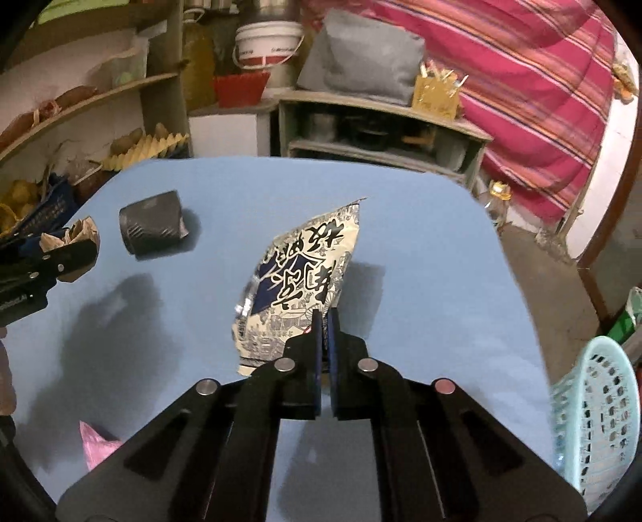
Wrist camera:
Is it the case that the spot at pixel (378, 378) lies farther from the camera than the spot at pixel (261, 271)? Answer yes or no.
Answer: no
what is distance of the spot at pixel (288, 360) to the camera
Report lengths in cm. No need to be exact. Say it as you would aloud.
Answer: eight centimetres
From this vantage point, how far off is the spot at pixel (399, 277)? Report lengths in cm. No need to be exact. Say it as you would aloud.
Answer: twenty-three centimetres
